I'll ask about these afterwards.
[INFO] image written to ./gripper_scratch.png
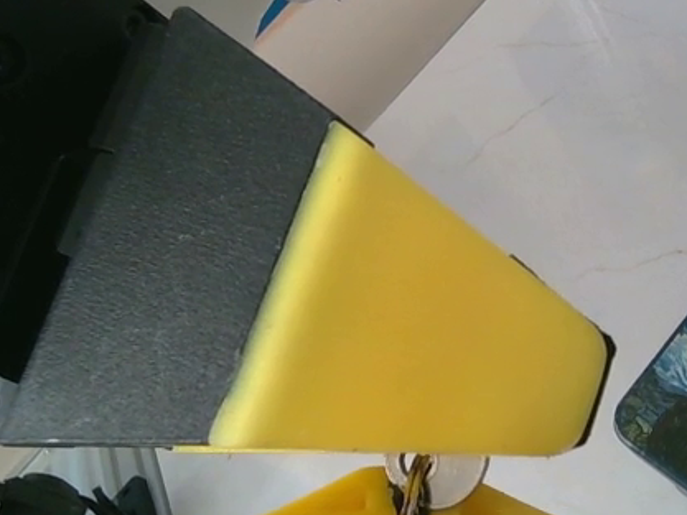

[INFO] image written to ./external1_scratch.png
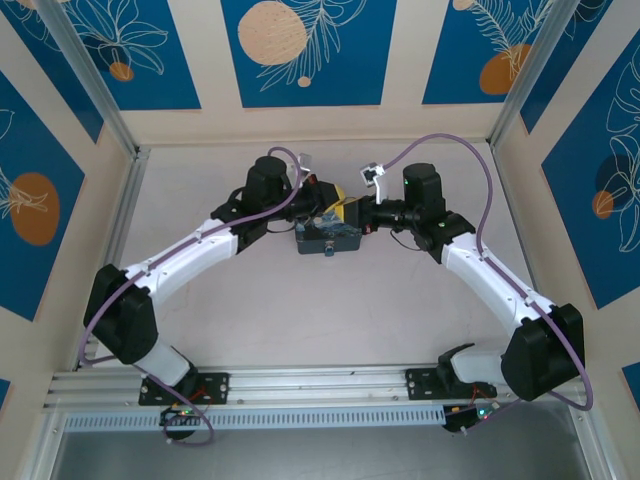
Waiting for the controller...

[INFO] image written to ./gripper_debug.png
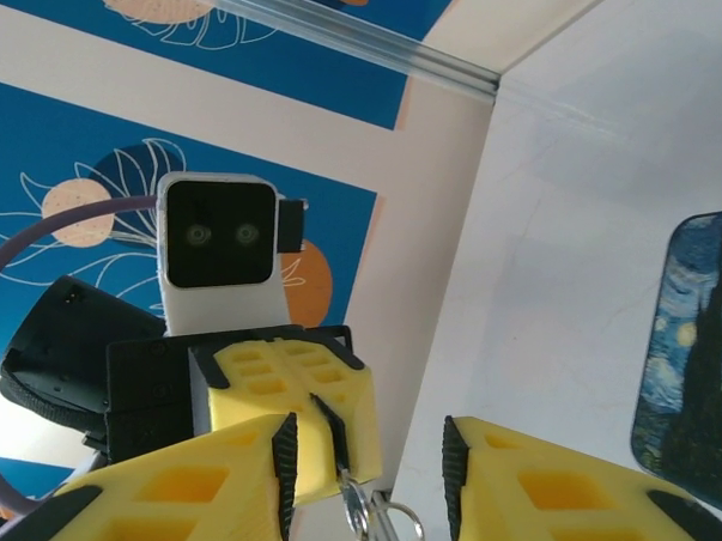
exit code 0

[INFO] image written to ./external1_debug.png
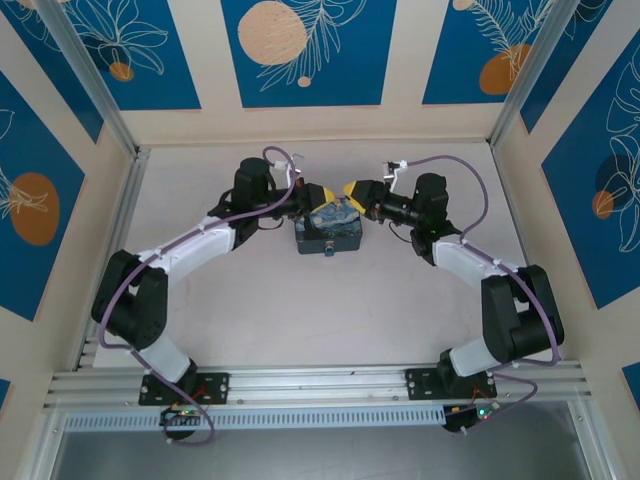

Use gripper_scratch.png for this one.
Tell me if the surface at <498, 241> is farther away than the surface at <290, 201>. Yes.
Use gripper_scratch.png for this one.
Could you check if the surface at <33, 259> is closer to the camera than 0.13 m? Yes.
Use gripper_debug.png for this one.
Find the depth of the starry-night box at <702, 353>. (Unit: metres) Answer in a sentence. Its depth is about 0.209 m.
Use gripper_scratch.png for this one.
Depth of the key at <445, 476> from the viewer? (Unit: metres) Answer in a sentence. It's 0.080 m away.
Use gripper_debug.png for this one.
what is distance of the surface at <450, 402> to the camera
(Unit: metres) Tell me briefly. 0.613 m from the camera.
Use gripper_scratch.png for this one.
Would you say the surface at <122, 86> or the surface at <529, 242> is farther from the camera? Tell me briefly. The surface at <529, 242>, I'd say.
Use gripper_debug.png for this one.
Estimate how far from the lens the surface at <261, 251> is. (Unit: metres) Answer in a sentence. The surface at <261, 251> sits about 0.189 m away.
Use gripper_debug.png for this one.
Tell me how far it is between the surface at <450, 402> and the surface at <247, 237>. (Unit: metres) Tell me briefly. Best guess: 0.494 m.
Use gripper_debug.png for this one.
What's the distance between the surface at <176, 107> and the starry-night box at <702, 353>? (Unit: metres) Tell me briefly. Just about 0.733 m.
